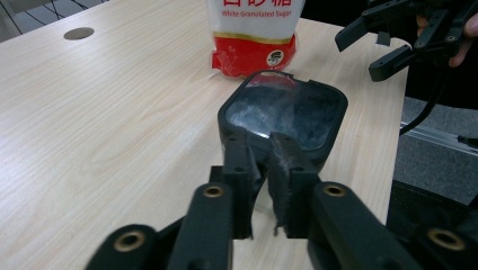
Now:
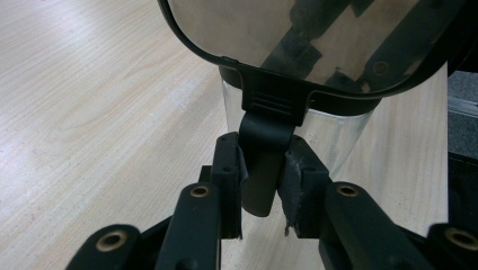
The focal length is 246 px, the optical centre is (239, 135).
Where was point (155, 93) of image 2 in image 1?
[166, 135]
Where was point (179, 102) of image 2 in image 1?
[186, 145]
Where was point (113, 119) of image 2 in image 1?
[132, 156]
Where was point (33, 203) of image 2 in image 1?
[71, 223]
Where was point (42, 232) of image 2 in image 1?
[79, 247]
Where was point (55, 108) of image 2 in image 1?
[85, 144]
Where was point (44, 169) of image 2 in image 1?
[79, 196]
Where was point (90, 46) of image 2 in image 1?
[112, 88]
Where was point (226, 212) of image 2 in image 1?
on the gripper
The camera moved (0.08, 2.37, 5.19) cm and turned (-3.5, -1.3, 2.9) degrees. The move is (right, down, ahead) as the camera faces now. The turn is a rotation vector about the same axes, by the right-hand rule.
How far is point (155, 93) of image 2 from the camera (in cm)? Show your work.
Same point in image 1: (166, 135)
Lens distortion: small
Corrected for the turn = (166, 135) rotated by (3.5, 1.3, -2.9) degrees = (172, 124)
Shift in y = 124 − 93 = 31 px
Pixels from centre = 124 − 135 = -11 px
Depth = (focal length × move down − pixels from centre × move ahead) ÷ shift = (246 × 2.37 − (-11) × 5.19) ÷ 31 = (583.02 − (-57.09)) ÷ 31 = 640.11 ÷ 31 = 20.6 cm
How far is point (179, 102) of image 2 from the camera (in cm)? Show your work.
Same point in image 1: (186, 145)
Lens distortion: small
Corrected for the turn = (186, 145) rotated by (3.5, 1.3, -2.9) degrees = (192, 132)
Shift in y = 132 − 102 = 30 px
Pixels from centre = 132 − 135 = -3 px
Depth = (focal length × move down − pixels from centre × move ahead) ÷ shift = (246 × 2.37 − (-3) × 5.19) ÷ 30 = (583.02 − (-15.57)) ÷ 30 = 598.59 ÷ 30 = 20.0 cm
